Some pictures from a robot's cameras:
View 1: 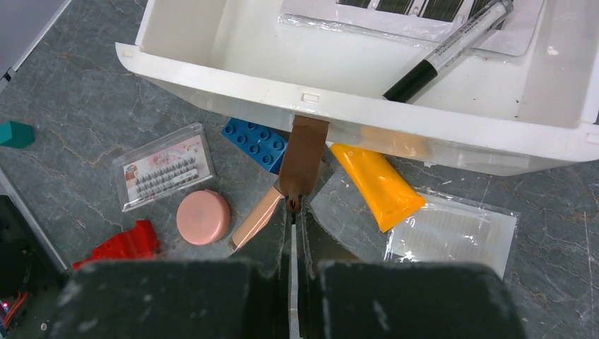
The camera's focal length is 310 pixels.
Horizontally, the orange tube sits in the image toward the right.
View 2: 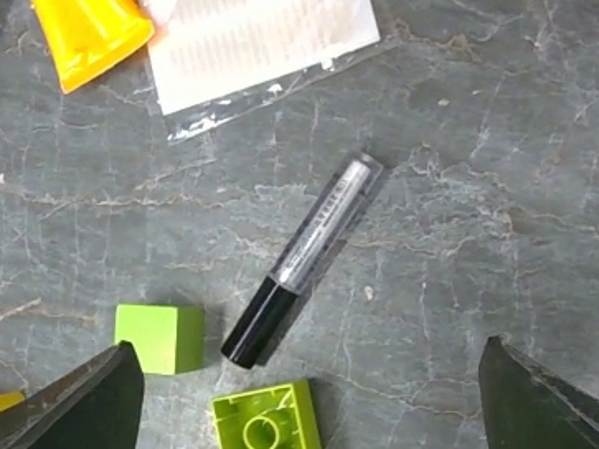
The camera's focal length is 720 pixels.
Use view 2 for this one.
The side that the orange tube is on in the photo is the left.
